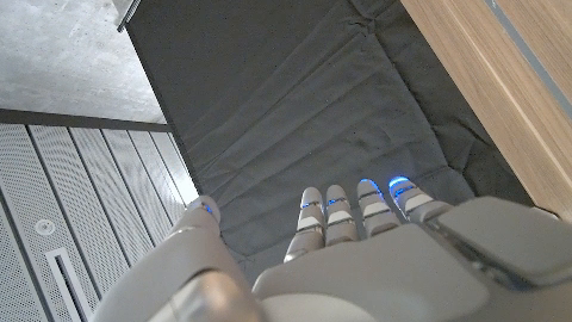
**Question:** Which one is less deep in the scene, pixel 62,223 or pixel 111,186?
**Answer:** Of pixel 62,223 and pixel 111,186, nearest the camera position is pixel 62,223.

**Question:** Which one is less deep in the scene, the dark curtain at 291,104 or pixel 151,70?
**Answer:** Of the dark curtain at 291,104 and pixel 151,70, nearest the camera position is the dark curtain at 291,104.

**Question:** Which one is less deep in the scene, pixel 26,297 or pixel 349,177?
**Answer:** Of pixel 26,297 and pixel 349,177, nearest the camera position is pixel 349,177.

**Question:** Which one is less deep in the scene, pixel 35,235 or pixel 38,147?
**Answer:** Of pixel 35,235 and pixel 38,147, nearest the camera position is pixel 35,235.

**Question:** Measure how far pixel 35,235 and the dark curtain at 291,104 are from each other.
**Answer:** A straight line from pixel 35,235 to the dark curtain at 291,104 would be 119.3 centimetres long.

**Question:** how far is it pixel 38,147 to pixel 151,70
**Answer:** The 3D distance between pixel 38,147 and pixel 151,70 comes to 71.7 centimetres.

